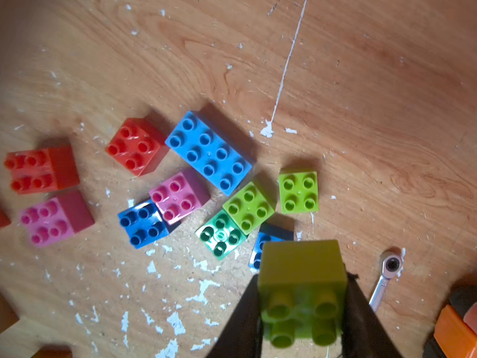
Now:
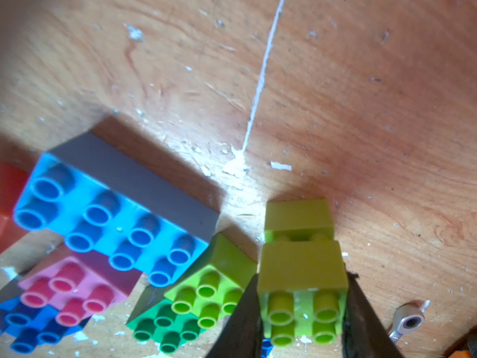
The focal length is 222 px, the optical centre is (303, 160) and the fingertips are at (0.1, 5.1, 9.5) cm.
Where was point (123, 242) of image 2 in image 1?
[210, 161]
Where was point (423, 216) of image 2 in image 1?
[380, 167]
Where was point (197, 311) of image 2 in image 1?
[240, 216]
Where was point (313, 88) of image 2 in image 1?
[306, 88]
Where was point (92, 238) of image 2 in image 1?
[198, 153]
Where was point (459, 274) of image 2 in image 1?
[420, 221]
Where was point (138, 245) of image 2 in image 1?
[218, 160]
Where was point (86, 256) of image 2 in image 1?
[188, 171]
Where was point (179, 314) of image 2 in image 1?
[230, 217]
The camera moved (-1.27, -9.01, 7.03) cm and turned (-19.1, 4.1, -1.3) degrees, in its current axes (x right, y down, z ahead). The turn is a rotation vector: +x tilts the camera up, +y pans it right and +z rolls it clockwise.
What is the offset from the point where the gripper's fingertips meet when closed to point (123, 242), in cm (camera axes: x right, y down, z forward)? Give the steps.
Same point in image 1: (210, 161)
Lens distortion: small
Corrected for the turn = (210, 161) rotated by (19.1, -4.1, 1.3) degrees = (185, 80)
Parallax in y = 80 - 242 = -162 px
Pixels from centre = 80 - 160 = -80 px
Depth = (focal length * move down - pixels from centre * move ahead) / parallax = (222 * (-9.01) - (-80) * 7.03) / (-162) = (-2000.22 - (-562.4)) / (-162) = -1437.82 / (-162) = 8.9 cm
Right of the camera ~ -7.3 cm
Down from the camera ~ 3.1 cm
From the fingertips = (right, down, depth) - fingertips = (-7.3, 3.1, 8.9) - (0.1, 5.1, 9.5) = (-7.4, -2.0, -0.6) cm
Between the fingers? no
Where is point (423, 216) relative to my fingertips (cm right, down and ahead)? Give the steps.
Same point in image 1: (380, 167)
Lens distortion: small
Corrected for the turn = (380, 167) rotated by (19.1, -4.1, 1.3) degrees = (366, 93)
Parallax in y = 93 - 216 = -123 px
Pixels from centre = 93 - 160 = -67 px
Depth = (focal length * move down - pixels from centre * move ahead) / parallax = (222 * (-9.01) - (-67) * 7.03) / (-123) = (-2000.22 - (-471.01)) / (-123) = -1529.21 / (-123) = 12.4 cm
Right of the camera = (x - centre x) * depth / focal length = (423 - 303) * 12.4 / 222 = 6.7 cm
Down from the camera = (y - centre y) * depth / focal length = (216 - 160) * 12.4 / 222 = 3.1 cm
From the fingertips = (right, down, depth) - fingertips = (6.7, 3.1, 12.4) - (0.1, 5.1, 9.5) = (6.6, -2.0, 2.9) cm
Between the fingers? no
